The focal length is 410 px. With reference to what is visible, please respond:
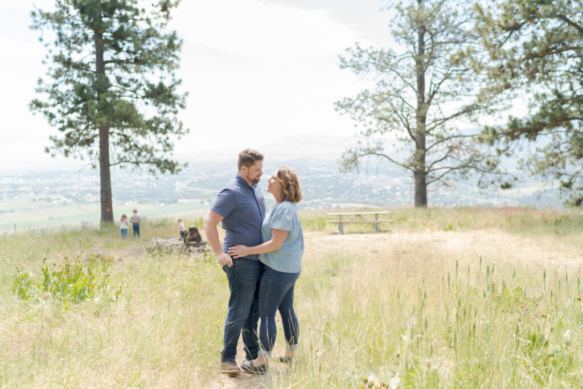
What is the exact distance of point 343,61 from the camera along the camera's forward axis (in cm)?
1944

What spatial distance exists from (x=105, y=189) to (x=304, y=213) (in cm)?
962

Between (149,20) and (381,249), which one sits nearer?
(381,249)

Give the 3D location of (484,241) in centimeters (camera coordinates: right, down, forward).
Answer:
(488, 118, 1035)

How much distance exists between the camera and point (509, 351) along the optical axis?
275 cm

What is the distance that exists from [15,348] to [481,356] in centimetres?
377

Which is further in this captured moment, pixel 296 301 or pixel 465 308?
pixel 296 301

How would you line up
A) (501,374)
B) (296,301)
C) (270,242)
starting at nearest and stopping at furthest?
(501,374)
(270,242)
(296,301)

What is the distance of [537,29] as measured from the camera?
501 inches

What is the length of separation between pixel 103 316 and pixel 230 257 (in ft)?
6.55

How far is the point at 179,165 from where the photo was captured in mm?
16422

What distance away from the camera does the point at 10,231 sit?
12320 millimetres

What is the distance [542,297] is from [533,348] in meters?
0.91

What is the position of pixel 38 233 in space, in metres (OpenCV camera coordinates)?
(-8.60, 1.32, 13.88)

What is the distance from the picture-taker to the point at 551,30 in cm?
1268

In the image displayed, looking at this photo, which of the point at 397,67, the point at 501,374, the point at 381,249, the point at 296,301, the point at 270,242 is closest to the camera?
the point at 501,374

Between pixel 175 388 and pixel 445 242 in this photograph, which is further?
pixel 445 242

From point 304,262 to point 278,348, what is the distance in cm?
370

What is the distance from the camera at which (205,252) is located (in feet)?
27.0

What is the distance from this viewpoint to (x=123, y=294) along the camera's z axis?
5258mm

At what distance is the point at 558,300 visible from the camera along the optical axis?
164 inches

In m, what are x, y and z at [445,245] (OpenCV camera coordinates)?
(3.60, 1.18, 9.55)

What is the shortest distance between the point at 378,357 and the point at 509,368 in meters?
0.97
